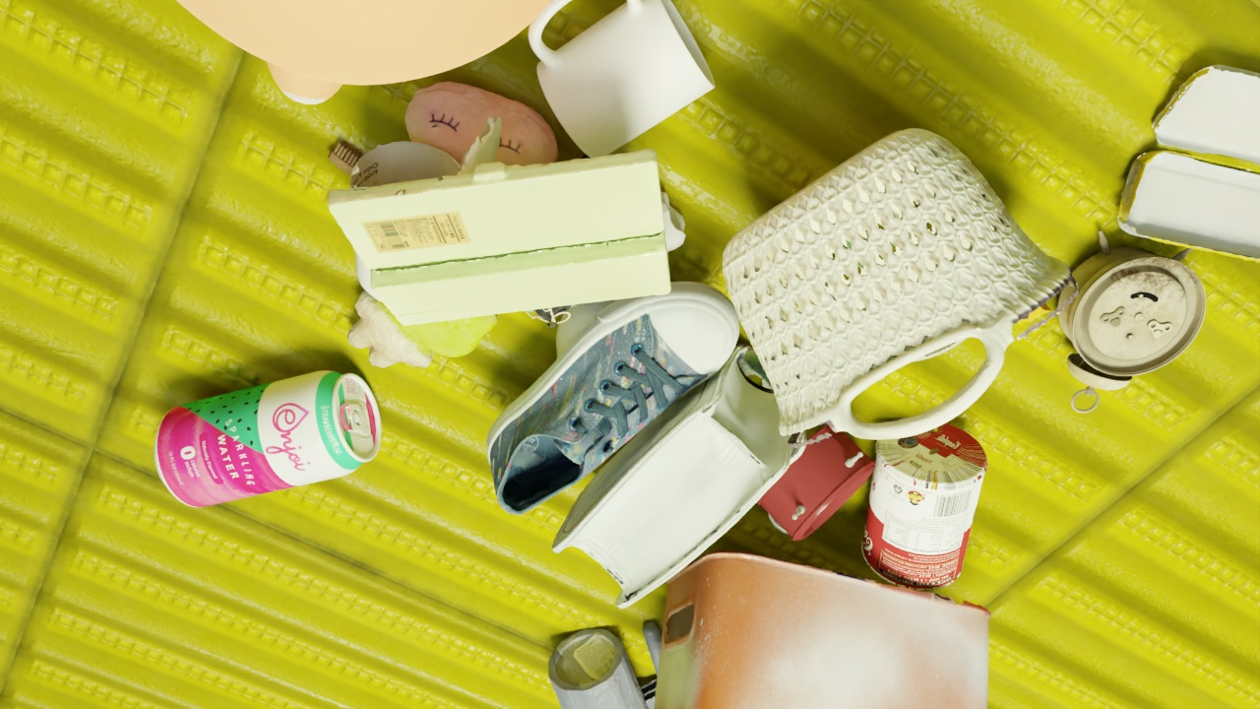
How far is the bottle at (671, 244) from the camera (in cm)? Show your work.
Edge pixels: (548, 324), (676, 209)
True size ~ 12.8 cm
Size in the image = sqrt((676 - 548)**2 + (324 - 209)**2) = 172 px
Focal length ~ 900 px
Depth = focal length * true size / size in the image = 900 * 12.8 / 172 = 67.0 cm
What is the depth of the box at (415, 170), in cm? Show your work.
Edge pixels: (500, 120), (356, 270)
True size ~ 13.6 cm
Size in the image = sqrt((500 - 356)**2 + (270 - 120)**2) = 208 px
Depth = focal length * true size / size in the image = 900 * 13.6 / 208 = 58.8 cm
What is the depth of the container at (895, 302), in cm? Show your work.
Edge pixels: (779, 432), (1046, 252)
True size ~ 20.2 cm
Size in the image = sqrt((1046 - 779)**2 + (432 - 252)**2) = 322 px
Depth = focal length * true size / size in the image = 900 * 20.2 / 322 = 56.5 cm
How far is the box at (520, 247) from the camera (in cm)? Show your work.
Edge pixels: (354, 253), (661, 216)
True size ~ 18.8 cm
Size in the image = sqrt((661 - 354)**2 + (253 - 216)**2) = 309 px
Depth = focal length * true size / size in the image = 900 * 18.8 / 309 = 54.8 cm
